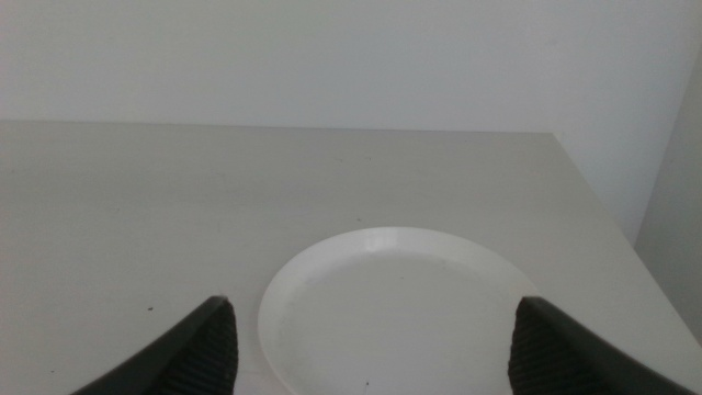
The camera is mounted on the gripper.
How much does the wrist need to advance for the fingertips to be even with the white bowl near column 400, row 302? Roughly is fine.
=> 20 centimetres
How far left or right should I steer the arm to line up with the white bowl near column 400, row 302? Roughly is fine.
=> 3 centimetres to the right
